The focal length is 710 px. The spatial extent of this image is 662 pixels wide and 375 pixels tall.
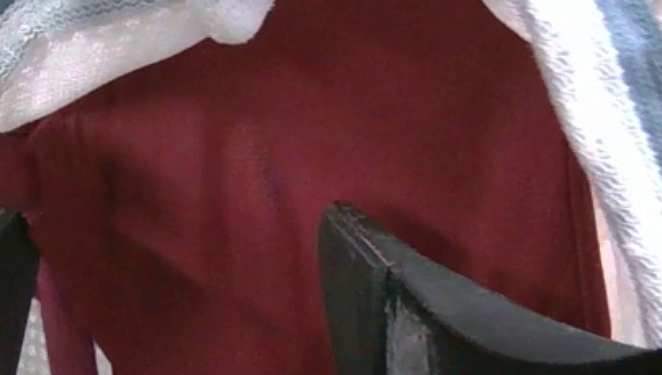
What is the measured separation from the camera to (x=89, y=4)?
0.332 ft

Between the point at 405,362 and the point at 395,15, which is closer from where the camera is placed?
the point at 405,362

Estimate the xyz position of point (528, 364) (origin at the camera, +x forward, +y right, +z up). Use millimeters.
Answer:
(64, 16, -15)

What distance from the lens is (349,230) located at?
0.415ft

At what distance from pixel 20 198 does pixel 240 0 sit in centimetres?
5.6

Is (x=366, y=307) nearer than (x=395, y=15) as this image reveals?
Yes

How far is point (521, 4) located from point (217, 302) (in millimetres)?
108

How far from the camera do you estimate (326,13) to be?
6.38 inches

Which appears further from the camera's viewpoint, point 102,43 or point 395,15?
point 395,15

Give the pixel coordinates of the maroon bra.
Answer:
(284, 166)

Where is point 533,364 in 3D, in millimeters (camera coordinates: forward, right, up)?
(64, 16, -14)

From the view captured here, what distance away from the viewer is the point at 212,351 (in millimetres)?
173

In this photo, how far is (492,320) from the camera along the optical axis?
87mm

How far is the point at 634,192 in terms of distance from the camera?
98 mm

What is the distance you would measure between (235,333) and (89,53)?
0.290ft

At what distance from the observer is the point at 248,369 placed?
174 mm

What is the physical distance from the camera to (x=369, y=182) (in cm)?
17.2
